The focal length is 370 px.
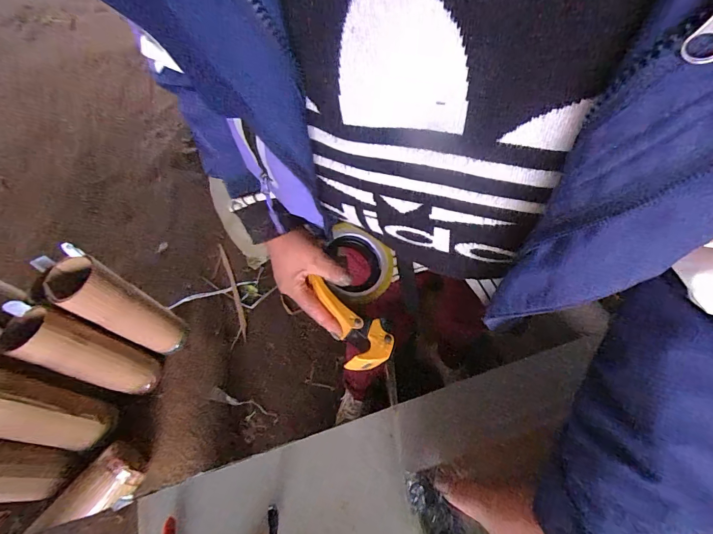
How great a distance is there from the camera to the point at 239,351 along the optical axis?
1243 millimetres

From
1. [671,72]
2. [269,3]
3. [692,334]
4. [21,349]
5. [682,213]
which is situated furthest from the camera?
[21,349]

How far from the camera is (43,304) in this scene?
949 millimetres

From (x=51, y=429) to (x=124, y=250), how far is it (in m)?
0.606

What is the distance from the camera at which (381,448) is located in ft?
1.526

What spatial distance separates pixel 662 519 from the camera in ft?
0.769

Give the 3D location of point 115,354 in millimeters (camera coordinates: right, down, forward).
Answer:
(-675, 245, 1021)

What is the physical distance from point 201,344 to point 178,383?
5.68 inches

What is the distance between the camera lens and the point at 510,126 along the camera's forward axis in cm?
16.5

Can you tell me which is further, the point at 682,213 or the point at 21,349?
the point at 21,349

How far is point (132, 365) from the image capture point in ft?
3.492

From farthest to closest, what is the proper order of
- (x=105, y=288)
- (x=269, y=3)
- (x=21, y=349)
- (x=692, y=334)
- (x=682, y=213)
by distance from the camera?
(x=105, y=288) → (x=21, y=349) → (x=692, y=334) → (x=269, y=3) → (x=682, y=213)

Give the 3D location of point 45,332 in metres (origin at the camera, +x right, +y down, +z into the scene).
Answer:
(-0.714, 0.151, 0.839)

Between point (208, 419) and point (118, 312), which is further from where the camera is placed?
point (208, 419)

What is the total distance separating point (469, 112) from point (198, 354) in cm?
124.9

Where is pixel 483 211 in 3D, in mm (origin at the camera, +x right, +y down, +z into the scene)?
(73, -32, 210)

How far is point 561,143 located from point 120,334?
1169 millimetres

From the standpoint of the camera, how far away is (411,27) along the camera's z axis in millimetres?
149

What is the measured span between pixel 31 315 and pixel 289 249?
2.956 feet

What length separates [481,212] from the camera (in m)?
0.212

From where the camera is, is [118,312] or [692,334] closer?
[692,334]

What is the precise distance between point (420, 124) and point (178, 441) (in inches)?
46.33

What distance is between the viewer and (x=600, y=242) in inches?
5.79
